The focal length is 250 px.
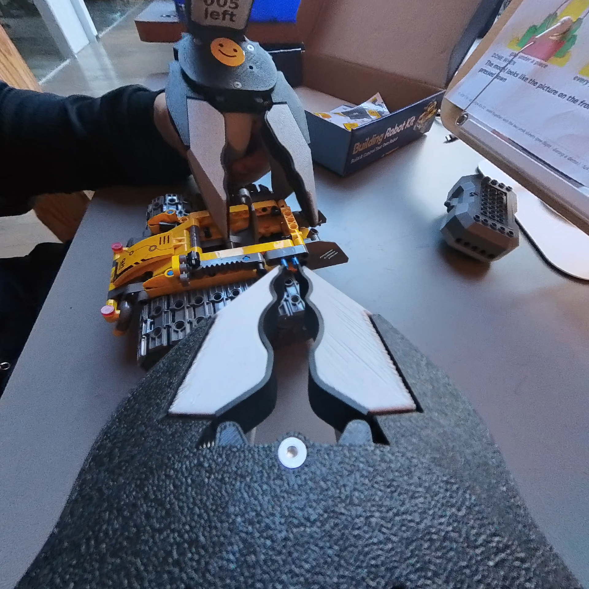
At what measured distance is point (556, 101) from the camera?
22.0 centimetres

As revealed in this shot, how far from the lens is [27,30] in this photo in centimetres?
328.9

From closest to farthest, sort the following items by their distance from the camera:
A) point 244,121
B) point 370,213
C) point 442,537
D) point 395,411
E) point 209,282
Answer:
point 442,537 < point 395,411 < point 209,282 < point 244,121 < point 370,213

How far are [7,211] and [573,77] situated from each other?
61.0cm

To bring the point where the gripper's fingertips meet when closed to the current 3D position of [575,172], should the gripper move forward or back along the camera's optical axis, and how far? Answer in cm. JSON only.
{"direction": "forward", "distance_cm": 5.0}

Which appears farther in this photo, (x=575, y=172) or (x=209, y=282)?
(x=575, y=172)

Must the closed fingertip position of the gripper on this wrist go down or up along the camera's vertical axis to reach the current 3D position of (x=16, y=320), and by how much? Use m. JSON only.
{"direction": "down", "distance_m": 0.042}

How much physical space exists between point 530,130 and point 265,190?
255mm

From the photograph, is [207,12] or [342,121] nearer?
[207,12]

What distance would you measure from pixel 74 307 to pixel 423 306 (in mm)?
303

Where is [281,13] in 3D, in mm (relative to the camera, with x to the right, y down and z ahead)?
(-29, -633, 556)

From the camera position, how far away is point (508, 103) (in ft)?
0.82

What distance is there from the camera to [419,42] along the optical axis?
1.280 feet

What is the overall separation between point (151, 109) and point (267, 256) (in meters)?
0.22

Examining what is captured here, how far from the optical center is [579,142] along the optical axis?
0.667 ft

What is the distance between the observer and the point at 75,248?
251 millimetres

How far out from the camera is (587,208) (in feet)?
0.62

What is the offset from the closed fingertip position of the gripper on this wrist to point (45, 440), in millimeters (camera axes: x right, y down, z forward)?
(-156, 106, 2)

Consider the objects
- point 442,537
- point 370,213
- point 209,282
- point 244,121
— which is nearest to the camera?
point 442,537

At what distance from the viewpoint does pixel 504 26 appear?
0.26m

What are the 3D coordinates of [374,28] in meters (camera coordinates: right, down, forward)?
(0.138, -0.459, 0.426)

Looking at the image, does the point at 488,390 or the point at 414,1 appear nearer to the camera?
the point at 488,390

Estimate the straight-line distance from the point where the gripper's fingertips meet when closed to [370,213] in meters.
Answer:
0.19

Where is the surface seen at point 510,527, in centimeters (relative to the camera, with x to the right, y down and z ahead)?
(3.9, 4.2, 4.5)

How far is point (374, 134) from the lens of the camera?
0.31m

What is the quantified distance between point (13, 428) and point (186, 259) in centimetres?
15.5

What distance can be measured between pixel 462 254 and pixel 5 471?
39.3cm
